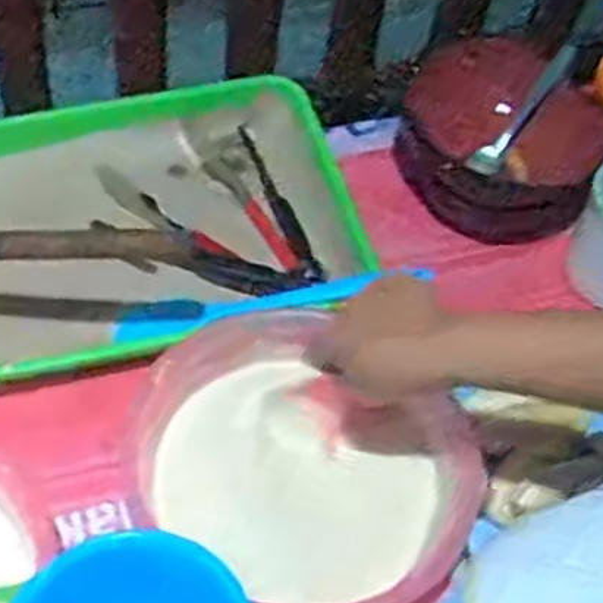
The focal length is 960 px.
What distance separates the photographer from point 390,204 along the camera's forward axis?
0.86 meters

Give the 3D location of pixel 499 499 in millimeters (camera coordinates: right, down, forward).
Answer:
(144, 145, 709)

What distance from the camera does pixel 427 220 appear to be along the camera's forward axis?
863mm

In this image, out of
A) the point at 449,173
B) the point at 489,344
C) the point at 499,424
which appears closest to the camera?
the point at 489,344

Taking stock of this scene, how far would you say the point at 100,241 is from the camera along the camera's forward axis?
0.66 metres

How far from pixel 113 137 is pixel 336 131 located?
0.676ft

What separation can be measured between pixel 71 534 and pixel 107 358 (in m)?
0.14

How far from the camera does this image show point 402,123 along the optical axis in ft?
2.91

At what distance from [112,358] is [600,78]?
52.5 centimetres

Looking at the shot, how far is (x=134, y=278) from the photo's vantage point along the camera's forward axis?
0.79 metres

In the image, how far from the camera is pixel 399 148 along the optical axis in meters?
0.88

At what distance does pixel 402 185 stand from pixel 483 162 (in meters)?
0.07

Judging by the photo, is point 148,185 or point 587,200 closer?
point 587,200

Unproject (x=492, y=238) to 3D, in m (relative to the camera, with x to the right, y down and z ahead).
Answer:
(0.167, -0.055, 0.861)

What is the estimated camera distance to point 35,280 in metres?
0.79

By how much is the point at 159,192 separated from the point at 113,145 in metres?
0.06

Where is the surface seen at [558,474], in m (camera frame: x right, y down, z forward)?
(0.181, 0.122, 0.689)

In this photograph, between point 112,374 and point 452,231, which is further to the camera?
point 452,231

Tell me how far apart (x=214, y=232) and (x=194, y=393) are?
24.4cm

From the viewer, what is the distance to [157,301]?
79.5 centimetres

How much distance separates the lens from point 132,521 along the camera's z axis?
2.327 ft

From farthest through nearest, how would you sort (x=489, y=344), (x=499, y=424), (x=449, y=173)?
(x=449, y=173), (x=499, y=424), (x=489, y=344)

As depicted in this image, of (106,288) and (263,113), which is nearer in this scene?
(106,288)
